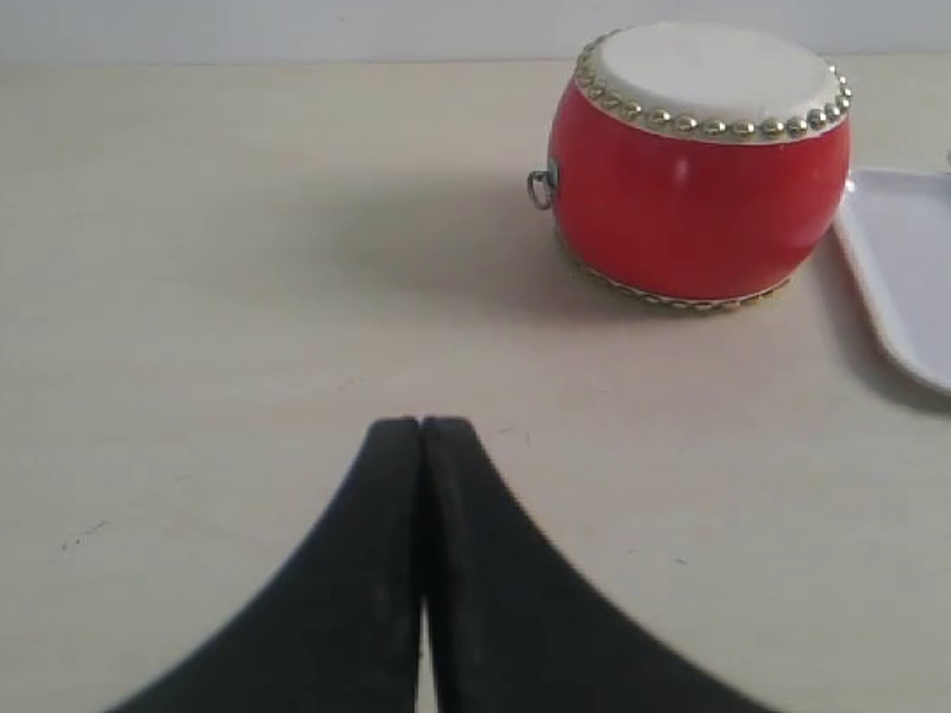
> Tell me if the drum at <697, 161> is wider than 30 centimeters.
No.
